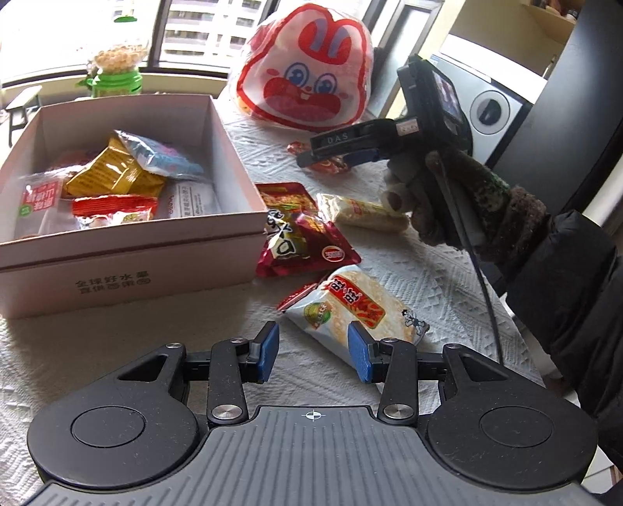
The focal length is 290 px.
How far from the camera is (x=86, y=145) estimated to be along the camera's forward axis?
21.4 centimetres

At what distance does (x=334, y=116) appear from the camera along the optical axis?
0.418m

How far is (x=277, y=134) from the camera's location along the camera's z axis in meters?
0.391

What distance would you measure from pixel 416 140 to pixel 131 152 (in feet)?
0.822

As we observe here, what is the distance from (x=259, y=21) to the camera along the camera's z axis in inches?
55.02

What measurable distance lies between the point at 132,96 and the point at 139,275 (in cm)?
19.8

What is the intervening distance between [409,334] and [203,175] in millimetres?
228

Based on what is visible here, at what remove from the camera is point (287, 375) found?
175mm

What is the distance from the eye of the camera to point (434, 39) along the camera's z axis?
3.533 ft

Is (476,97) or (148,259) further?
(476,97)

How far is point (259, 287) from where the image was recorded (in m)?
0.213

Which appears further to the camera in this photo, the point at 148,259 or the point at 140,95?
the point at 140,95

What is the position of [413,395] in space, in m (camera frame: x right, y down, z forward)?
(0.027, 0.036, 0.067)

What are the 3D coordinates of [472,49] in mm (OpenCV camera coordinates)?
(703, -912, 881)

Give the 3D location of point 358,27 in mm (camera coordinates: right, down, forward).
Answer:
(70, -342, 330)

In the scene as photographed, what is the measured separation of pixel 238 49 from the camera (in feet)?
5.129

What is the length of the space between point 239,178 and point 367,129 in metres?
0.128

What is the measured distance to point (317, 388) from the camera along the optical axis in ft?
0.577

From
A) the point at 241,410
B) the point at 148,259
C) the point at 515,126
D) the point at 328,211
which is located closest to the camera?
the point at 241,410

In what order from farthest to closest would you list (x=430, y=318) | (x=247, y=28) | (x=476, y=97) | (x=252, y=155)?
1. (x=247, y=28)
2. (x=476, y=97)
3. (x=252, y=155)
4. (x=430, y=318)

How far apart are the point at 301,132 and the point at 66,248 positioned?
1.249 feet

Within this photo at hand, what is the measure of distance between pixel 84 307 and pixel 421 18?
1884 millimetres
